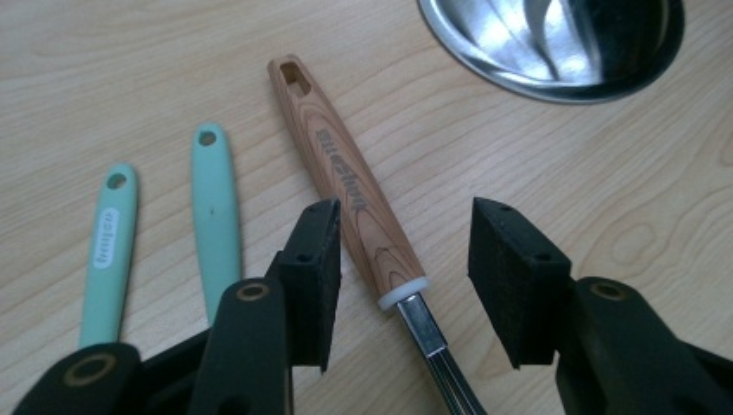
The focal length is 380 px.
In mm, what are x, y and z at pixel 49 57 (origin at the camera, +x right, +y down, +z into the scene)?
(-155, -73, 182)

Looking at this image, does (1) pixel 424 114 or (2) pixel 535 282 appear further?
(1) pixel 424 114

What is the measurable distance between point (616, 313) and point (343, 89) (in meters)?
0.152

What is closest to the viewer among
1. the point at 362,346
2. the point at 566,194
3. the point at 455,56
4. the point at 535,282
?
the point at 535,282

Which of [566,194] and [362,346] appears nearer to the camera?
[362,346]

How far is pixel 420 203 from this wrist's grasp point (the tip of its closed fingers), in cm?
5.3

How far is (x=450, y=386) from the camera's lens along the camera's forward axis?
0.103 metres

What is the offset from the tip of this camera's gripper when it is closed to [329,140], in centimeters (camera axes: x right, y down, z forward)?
(-2.5, -3.5, 3.9)

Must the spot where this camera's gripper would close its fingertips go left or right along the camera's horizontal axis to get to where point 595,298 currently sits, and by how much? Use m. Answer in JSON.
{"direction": "right", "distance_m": 0.030}

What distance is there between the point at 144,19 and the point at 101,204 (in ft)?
0.341

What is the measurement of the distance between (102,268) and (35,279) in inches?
1.21

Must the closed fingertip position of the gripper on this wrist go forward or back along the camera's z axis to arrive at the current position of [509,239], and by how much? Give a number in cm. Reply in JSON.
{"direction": "back", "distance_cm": 3.4}

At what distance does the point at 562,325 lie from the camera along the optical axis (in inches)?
2.81

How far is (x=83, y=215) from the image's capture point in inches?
6.15

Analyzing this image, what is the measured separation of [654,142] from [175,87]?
23.1 cm

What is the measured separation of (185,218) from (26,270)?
0.206 ft

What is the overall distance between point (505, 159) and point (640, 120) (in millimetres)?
74

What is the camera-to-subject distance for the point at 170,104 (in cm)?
17.5

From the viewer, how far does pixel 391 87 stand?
18.3 cm

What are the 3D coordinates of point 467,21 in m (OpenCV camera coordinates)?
(0.052, -0.096, 0.192)

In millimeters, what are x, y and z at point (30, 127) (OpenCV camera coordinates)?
(-153, -37, 169)

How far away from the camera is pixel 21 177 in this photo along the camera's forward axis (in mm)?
161

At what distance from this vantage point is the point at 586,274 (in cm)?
15.6

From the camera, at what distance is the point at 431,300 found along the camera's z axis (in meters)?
0.150

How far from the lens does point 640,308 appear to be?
0.203 feet

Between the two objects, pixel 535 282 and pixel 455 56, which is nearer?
pixel 535 282

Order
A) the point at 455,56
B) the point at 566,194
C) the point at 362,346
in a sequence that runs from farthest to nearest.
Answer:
1. the point at 455,56
2. the point at 566,194
3. the point at 362,346
